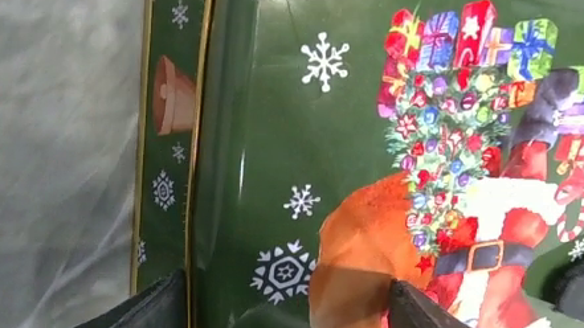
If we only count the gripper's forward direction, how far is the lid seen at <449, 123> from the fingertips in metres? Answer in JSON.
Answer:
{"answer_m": 0.024}
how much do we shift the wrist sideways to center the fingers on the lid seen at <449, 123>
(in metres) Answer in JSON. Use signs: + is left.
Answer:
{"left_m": -0.042}
